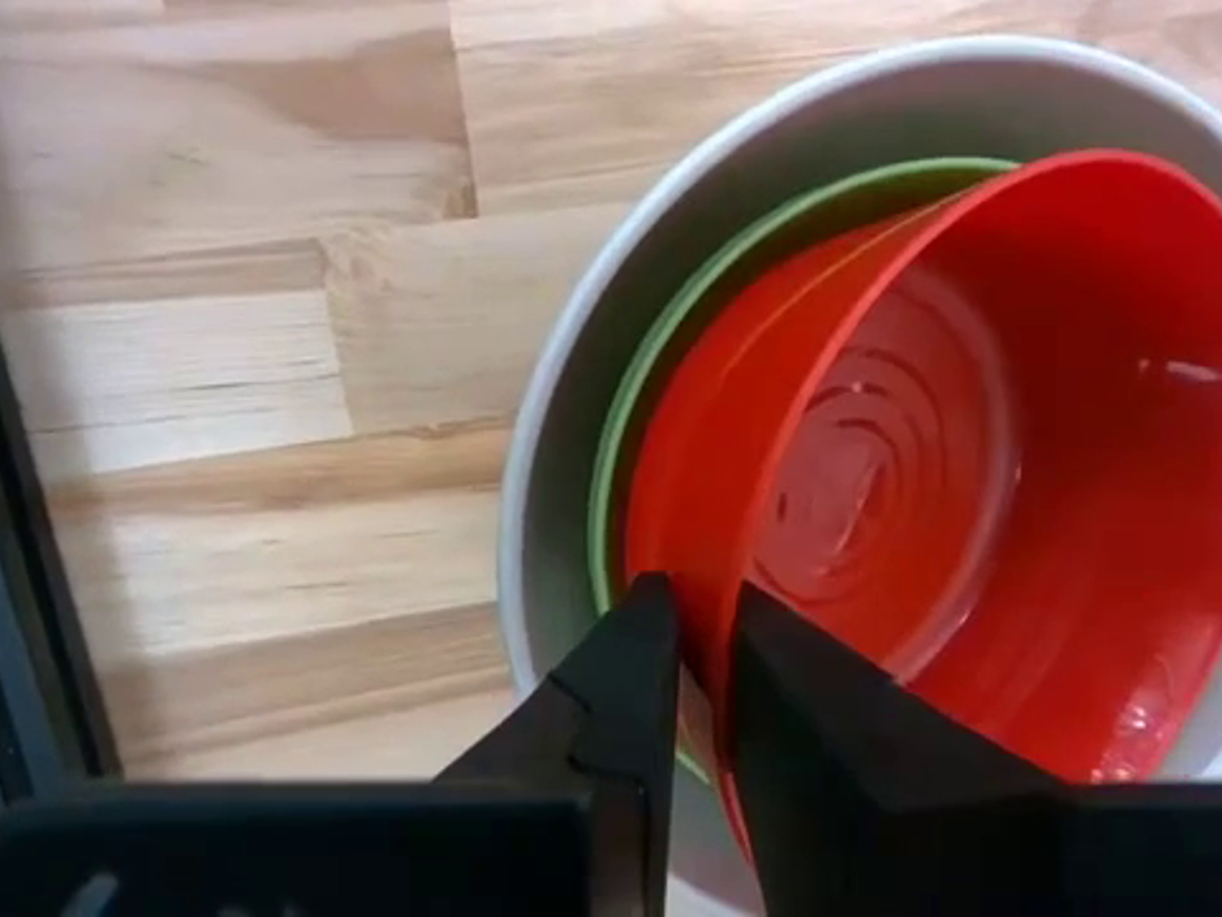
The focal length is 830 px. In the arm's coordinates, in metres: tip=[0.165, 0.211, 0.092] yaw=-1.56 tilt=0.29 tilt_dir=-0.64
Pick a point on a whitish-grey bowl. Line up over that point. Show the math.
Whitish-grey bowl: at (869, 115)
Spot straight below the gripper: (593, 496)
Error right in the image: about 0.036 m
Error up in the image: about 0.072 m
Image right, in the arm's axes = (cos(yaw), sin(yaw)) = (cos(-1.56), sin(-1.56)) = (0.011, -1.000)
Image up, in the arm's axes = (-sin(yaw), cos(yaw)) = (1.000, 0.011)
Move = error right * image right + error up * image up = 0.036 * (0.011, -1.000) + 0.072 * (1.000, 0.011) = (0.072, -0.035) m
Target = tip + move = (0.165, 0.211) + (0.072, -0.035) = (0.237, 0.176) m
Length of the move = sqrt(0.072^2 + (-0.035)^2) = 0.080 m
Lined up before the move (within 0.02 m)? 0.080 >= 0.02, so no
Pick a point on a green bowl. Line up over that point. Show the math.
Green bowl: at (617, 454)
Spot straight below the gripper: (593, 496)
Error right in the image: about -0.006 m (measured parallel to the ground, though from here the point appears right of the landing spot)
Error up in the image: about 0.018 m
Image right, in the arm's axes = (cos(yaw), sin(yaw)) = (cos(-1.56), sin(-1.56)) = (0.011, -1.000)
Image up, in the arm's axes = (-sin(yaw), cos(yaw)) = (1.000, 0.011)
Move = error right * image right + error up * image up = -0.006 * (0.011, -1.000) + 0.018 * (1.000, 0.011) = (0.018, 0.006) m
Target = tip + move = (0.165, 0.211) + (0.018, 0.006) = (0.183, 0.217) m
Length of the move = sqrt(0.018^2 + 0.006^2) = 0.019 m
Lined up before the move (within 0.02 m)? 0.019 < 0.02, so yes
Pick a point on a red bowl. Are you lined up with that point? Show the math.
Red bowl: at (996, 459)
Spot straight below the gripper: (593, 496)
Error right in the image: about 0.069 m
Error up in the image: about 0.014 m
Image right, in the arm's axes = (cos(yaw), sin(yaw)) = (cos(-1.56), sin(-1.56)) = (0.011, -1.000)
Image up, in the arm's axes = (-sin(yaw), cos(yaw)) = (1.000, 0.011)
Move = error right * image right + error up * image up = 0.069 * (0.011, -1.000) + 0.014 * (1.000, 0.011) = (0.015, -0.069) m
Target = tip + move = (0.165, 0.211) + (0.015, -0.069) = (0.180, 0.142) m
Length of the move = sqrt(0.015^2 + (-0.069)^2) = 0.071 m
Lined up (within 0.02 m)? 0.071 >= 0.02, so no
